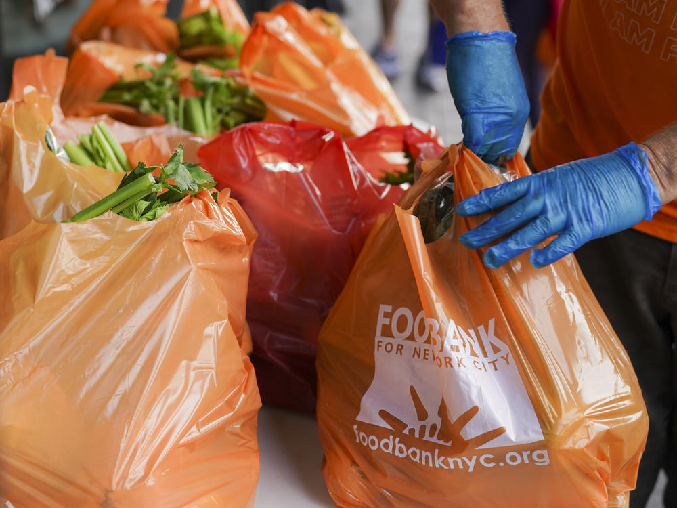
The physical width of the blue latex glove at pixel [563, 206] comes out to 83 mm.
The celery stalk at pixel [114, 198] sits 993 mm from the camera.
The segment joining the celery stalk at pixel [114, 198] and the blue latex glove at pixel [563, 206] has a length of 449 mm.
